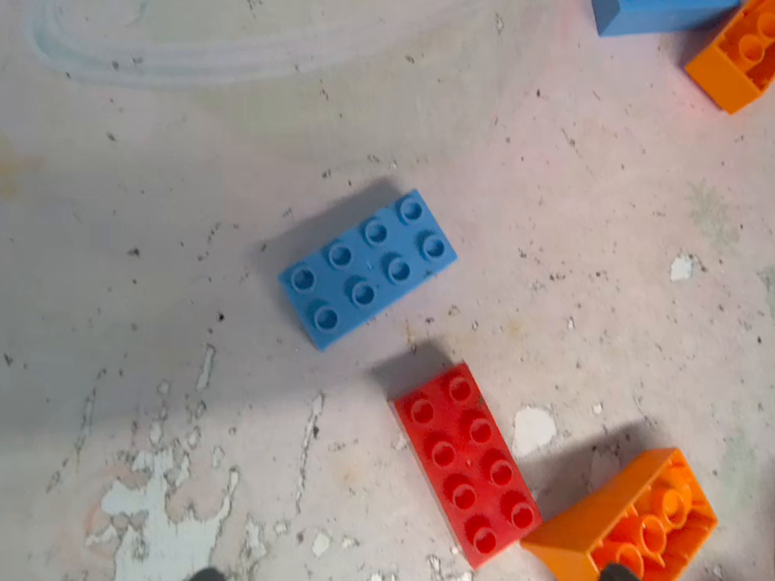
Width across the long red brick located at (465, 464), please. Tell me briefly. Something like 3.1cm.
Work out how far the long red brick located at (465, 464) is from the camera's viewpoint. Tell me briefly. Roughly 19.6cm.
Work out how far the upturned orange brick located at (627, 521) is from the camera's viewpoint. Tell me briefly. 20.0cm or so.
